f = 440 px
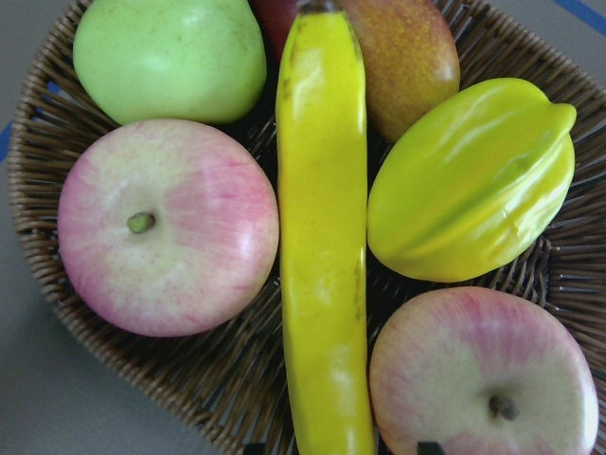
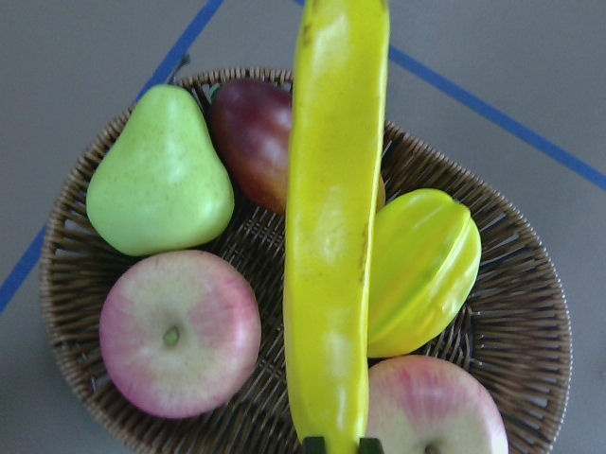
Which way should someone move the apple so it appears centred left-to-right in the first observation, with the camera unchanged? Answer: right
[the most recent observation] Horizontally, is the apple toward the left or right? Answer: left
